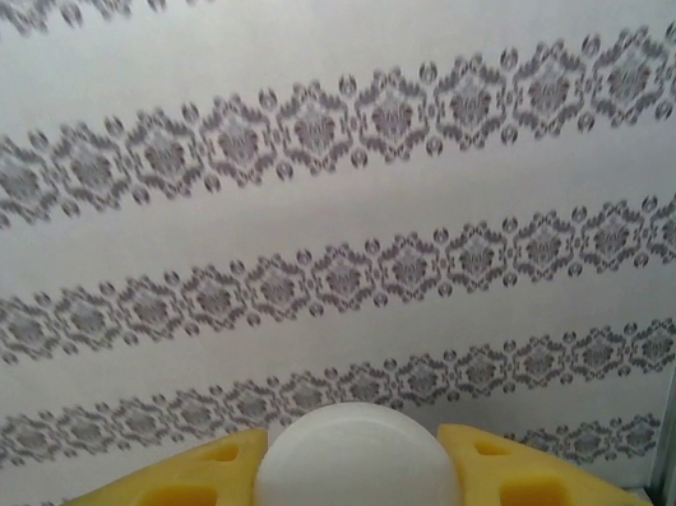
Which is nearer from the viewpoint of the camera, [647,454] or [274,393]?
[274,393]

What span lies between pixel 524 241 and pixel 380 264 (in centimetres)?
12.8

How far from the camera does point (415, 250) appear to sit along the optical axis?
43.8 centimetres

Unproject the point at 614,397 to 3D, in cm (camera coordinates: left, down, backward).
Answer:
(-29.7, 15.5, -52.3)

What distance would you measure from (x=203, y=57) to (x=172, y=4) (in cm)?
3.8

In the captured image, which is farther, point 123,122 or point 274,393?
point 274,393

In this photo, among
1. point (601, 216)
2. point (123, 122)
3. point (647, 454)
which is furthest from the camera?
point (647, 454)

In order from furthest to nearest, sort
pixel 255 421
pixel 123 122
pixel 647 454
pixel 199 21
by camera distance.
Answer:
pixel 647 454, pixel 255 421, pixel 123 122, pixel 199 21

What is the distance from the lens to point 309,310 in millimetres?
464

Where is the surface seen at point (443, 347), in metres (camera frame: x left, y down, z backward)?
(-0.103, 0.093, -0.487)

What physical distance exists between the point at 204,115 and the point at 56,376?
0.31 meters

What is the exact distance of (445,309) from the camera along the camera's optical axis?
1.530 ft

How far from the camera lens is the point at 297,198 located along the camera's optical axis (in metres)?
0.41

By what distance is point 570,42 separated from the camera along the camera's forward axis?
36.2cm

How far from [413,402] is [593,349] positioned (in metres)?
0.19

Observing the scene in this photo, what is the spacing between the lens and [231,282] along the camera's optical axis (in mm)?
448

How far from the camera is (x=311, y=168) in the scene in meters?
0.40

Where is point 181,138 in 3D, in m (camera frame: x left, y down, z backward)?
(0.119, -0.088, -0.389)

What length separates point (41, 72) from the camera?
366mm

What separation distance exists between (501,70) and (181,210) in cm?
27.3

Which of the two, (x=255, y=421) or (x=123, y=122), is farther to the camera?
(x=255, y=421)

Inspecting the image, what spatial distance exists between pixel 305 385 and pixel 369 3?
349mm

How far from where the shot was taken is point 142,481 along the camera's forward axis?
7.2 centimetres
